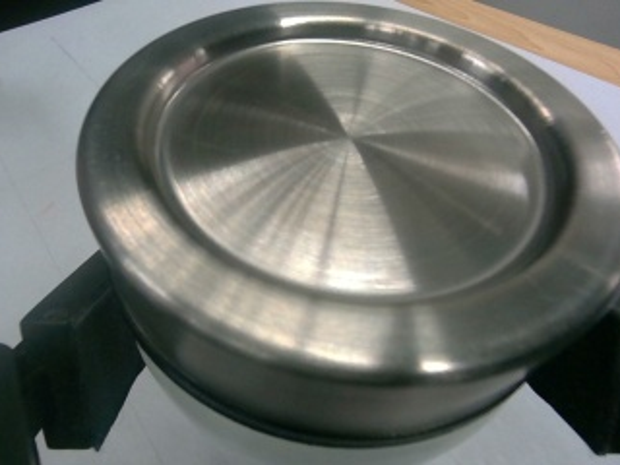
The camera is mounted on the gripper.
Of the point at [31, 43] and the point at [14, 243], the camera is closer to the point at [14, 243].
Of the point at [617, 382] and the point at [578, 76], the camera is closer to the point at [617, 382].
Of the point at [30, 295] and the point at [4, 157], the camera is closer to the point at [30, 295].
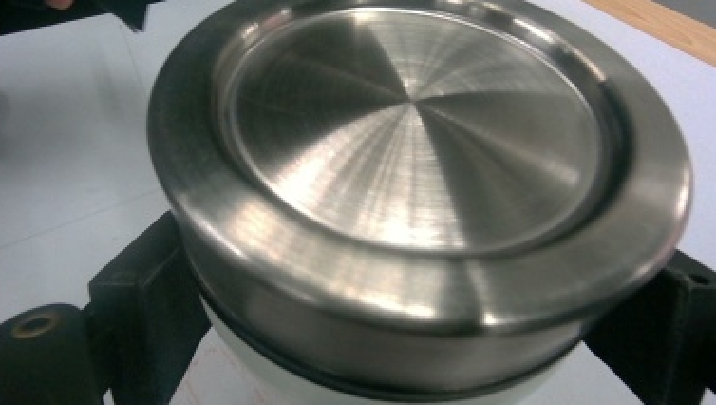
Of the point at [684, 381] and the point at [154, 187], the camera is closer to the point at [684, 381].
Of the point at [57, 67] and the point at [31, 295], the camera is closer to the point at [31, 295].
Of the point at [76, 246] and the point at [6, 111], the camera is closer to the point at [76, 246].
